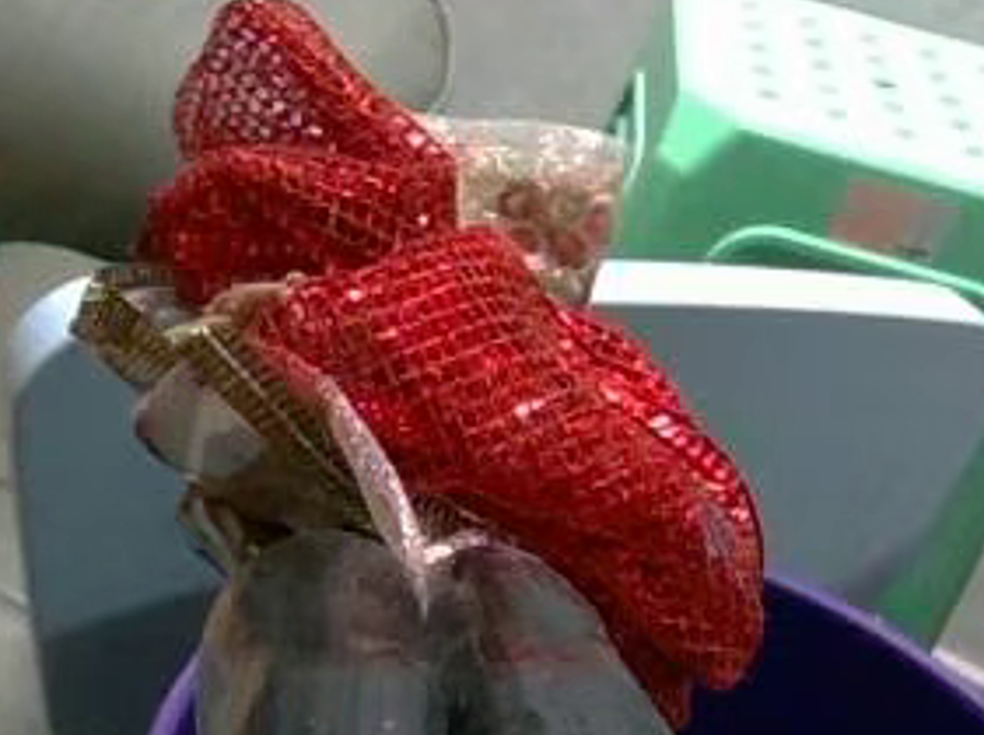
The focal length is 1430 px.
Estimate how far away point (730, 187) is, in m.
0.767
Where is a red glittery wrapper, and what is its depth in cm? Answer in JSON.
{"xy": [516, 407], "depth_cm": 10.3}
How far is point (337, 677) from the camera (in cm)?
7.3
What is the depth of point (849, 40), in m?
0.883
